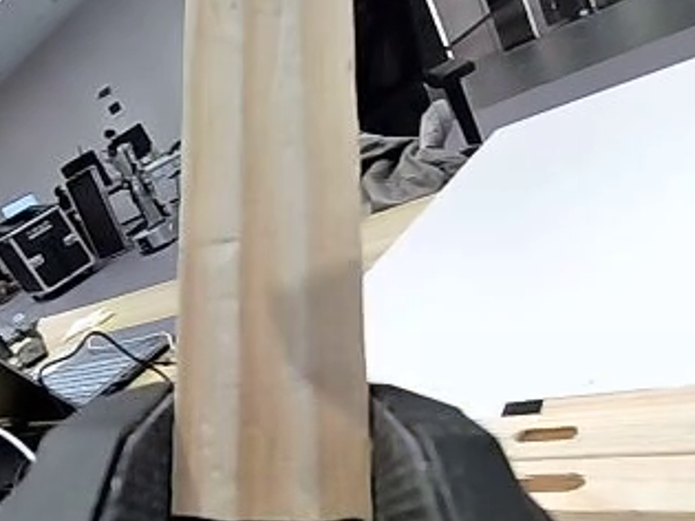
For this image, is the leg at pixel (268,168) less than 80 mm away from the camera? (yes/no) No.
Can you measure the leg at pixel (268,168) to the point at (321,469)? 47 mm or so.
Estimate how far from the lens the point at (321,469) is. It's 90 mm away.
